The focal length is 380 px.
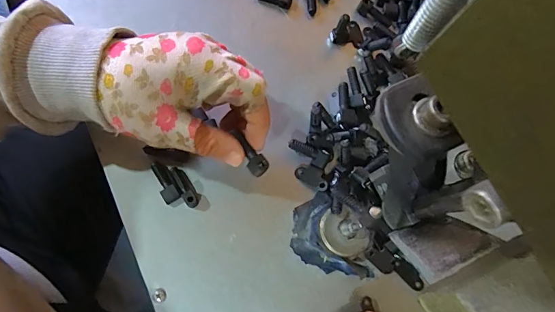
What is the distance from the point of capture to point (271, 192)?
313mm

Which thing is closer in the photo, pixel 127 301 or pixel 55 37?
pixel 55 37

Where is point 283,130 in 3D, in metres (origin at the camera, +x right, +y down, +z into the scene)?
(0.005, -0.022, 0.333)

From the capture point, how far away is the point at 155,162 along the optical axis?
30.5 cm

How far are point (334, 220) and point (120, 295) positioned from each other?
0.42 m

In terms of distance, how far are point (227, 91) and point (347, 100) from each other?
14.0 cm

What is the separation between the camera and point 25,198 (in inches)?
16.79

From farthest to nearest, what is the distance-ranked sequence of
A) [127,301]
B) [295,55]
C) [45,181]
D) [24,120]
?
[127,301] → [45,181] → [295,55] → [24,120]

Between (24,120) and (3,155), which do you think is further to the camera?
(3,155)

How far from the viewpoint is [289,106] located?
0.34m

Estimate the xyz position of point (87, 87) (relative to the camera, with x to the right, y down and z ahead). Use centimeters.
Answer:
(-11.4, -4.1, 22.1)

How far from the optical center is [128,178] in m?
0.31

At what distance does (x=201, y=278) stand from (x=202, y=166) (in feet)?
0.29

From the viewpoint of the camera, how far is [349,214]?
299 millimetres

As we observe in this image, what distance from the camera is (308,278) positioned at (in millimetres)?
297

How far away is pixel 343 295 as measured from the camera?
29.7 centimetres

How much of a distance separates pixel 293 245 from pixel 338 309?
5.7 cm

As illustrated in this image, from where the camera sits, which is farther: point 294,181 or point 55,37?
point 294,181

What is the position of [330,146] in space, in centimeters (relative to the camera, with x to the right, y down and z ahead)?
(4.3, -0.8, 32.4)

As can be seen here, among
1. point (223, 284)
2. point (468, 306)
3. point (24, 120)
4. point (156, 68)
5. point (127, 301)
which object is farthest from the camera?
point (127, 301)

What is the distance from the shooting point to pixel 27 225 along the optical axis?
1.366 feet

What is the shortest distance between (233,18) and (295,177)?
6.41 inches

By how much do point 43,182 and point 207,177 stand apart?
0.26 metres
